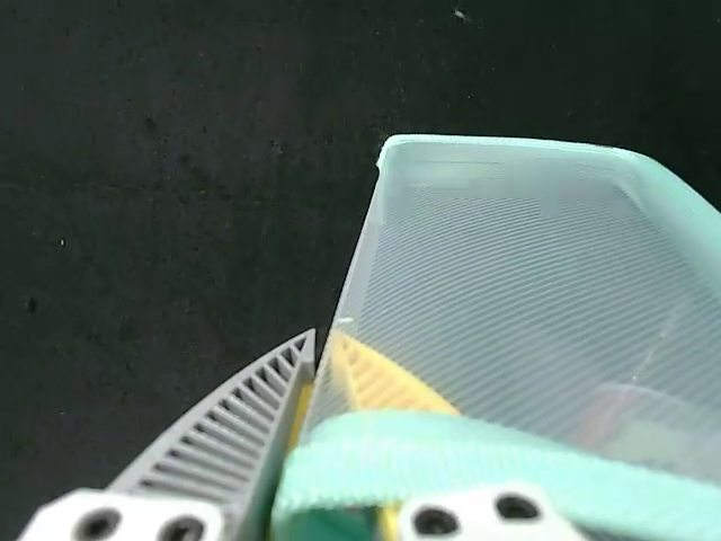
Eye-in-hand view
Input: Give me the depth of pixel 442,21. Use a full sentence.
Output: The estimated depth of pixel 442,21 from the camera is 23.7 centimeters.
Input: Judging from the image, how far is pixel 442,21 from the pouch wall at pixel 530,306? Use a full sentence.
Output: The 3D distance between pixel 442,21 and the pouch wall at pixel 530,306 comes to 13.9 centimeters.
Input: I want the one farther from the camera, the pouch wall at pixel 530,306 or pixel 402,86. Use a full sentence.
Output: Given the pouch wall at pixel 530,306 and pixel 402,86, the farther one from the lens is pixel 402,86.
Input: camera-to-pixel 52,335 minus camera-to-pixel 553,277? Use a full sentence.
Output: The depth of pixel 52,335 minus the depth of pixel 553,277 comes out to 6.1 centimeters.
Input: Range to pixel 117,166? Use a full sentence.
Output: Measured from the camera, pixel 117,166 is 24.7 centimeters away.
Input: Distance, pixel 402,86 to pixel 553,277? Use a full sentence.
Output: Pixel 553,277 lies at a distance from pixel 402,86 of about 11.3 centimeters.
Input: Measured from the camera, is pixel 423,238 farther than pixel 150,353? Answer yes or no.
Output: no
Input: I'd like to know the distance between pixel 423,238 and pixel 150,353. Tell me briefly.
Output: Straight-line distance, pixel 423,238 to pixel 150,353: 14.2 centimeters.
